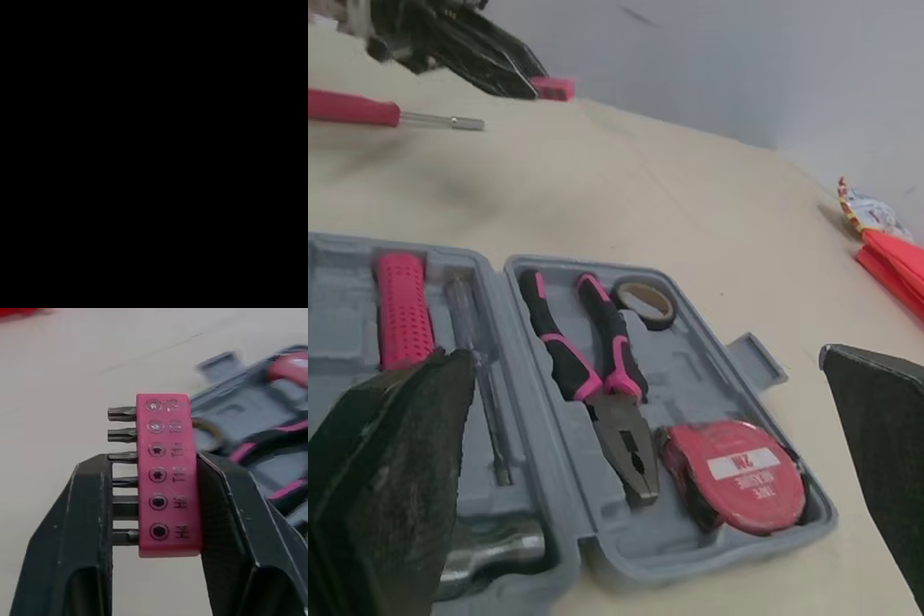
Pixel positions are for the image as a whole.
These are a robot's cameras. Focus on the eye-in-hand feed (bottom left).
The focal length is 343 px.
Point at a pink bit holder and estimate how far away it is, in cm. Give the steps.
Location: (167, 476)
Endpoints: (138, 475), (196, 474)
Apparent span = sqrt((196 - 138)^2 + (475 - 474)^2) = 58 px
True span: about 1.5 cm
Distance = focal length * true span / apparent span = 343 * 1.5 / 58 = 8.9 cm
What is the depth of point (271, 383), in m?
0.279
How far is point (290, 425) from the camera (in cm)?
23.7
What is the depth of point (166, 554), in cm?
8.1
